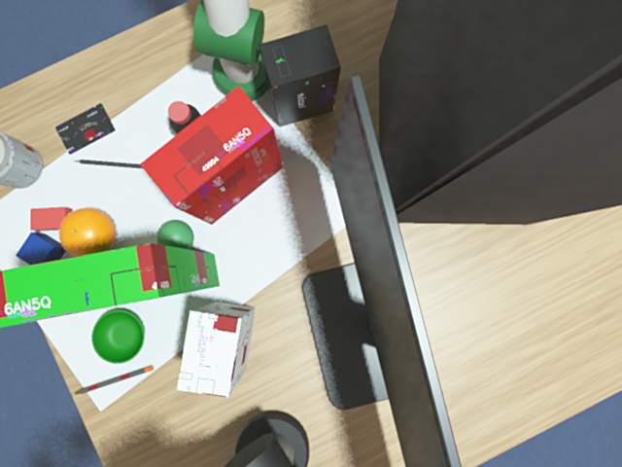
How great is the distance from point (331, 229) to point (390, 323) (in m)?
0.332

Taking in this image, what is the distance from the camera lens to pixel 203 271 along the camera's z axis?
2.147 feet

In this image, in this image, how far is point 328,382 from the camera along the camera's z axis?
737 millimetres

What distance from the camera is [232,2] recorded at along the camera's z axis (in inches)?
22.09

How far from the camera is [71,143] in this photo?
0.772 metres

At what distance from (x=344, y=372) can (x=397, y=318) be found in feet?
1.200

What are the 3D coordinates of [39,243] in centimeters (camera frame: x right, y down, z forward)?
(-41.5, 1.6, 71.6)

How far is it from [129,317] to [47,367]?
982mm

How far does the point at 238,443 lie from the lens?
70.6 centimetres

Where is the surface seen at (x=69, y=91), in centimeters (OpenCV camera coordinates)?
(-40.1, -23.5, 78.0)

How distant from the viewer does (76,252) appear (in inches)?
27.46

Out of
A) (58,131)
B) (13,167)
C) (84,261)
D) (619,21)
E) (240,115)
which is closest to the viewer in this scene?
(619,21)

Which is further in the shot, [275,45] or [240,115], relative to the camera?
[275,45]

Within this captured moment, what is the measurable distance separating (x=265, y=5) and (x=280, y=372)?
60.9 centimetres

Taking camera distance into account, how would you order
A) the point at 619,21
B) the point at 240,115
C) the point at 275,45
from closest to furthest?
the point at 619,21, the point at 240,115, the point at 275,45

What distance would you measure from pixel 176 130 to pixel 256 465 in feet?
1.533

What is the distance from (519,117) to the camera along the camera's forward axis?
25.8cm

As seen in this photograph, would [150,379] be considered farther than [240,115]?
Yes

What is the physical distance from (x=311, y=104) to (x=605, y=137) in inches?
19.56

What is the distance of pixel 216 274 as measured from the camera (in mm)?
740

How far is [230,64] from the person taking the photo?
26.72 inches

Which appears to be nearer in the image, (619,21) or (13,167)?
(619,21)

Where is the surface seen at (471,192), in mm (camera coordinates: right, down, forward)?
(157, -40, 458)
